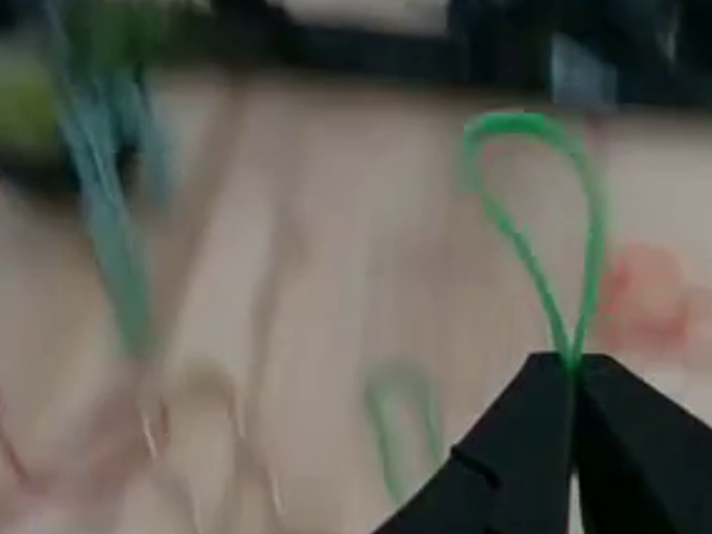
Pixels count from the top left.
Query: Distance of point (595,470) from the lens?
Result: 3.4 inches.
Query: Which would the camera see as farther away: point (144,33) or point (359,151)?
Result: Point (359,151).
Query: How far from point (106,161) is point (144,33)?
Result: 2.7 inches.
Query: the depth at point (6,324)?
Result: 17.3 inches.
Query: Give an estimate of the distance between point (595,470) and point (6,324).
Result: 16.0 inches.
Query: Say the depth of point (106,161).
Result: 17.6 inches.
